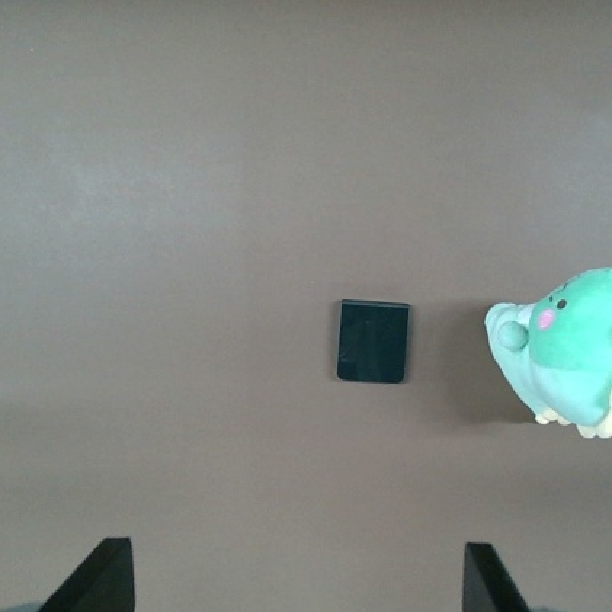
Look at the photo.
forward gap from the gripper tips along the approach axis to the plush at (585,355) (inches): 10.2
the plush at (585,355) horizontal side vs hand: right
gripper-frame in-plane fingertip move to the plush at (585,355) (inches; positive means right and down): (7.7, -1.1)
